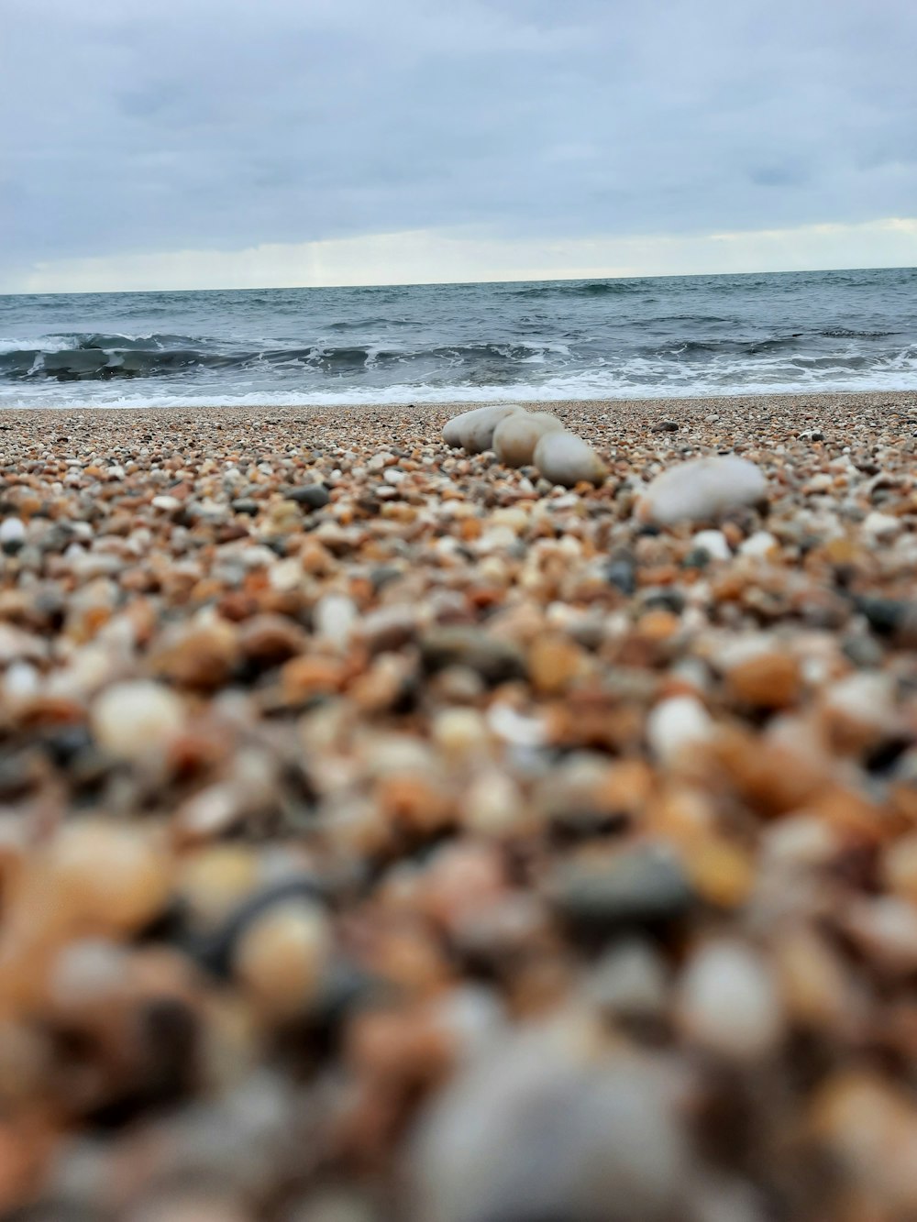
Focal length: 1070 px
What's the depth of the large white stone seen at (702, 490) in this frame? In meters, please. About 0.354 m from the camera.
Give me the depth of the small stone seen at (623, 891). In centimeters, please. Depth: 17.1 cm.
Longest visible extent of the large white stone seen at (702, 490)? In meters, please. I make the large white stone seen at (702, 490) about 0.044 m.
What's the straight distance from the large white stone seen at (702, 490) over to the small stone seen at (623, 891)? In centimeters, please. About 20.8 cm apart.
